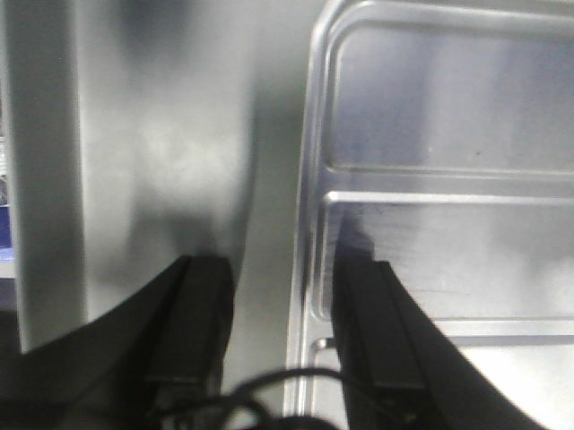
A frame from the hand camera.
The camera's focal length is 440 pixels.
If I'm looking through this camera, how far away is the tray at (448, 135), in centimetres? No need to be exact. The tray at (448, 135) sits about 12 centimetres away.
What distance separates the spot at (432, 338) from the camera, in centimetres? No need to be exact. Close to 8 centimetres.
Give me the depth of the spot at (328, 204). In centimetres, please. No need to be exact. Roughly 12 centimetres from the viewpoint.
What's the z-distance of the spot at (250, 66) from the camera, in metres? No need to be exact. Approximately 0.11 metres.
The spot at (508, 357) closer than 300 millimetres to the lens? Yes
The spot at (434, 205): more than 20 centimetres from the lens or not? No
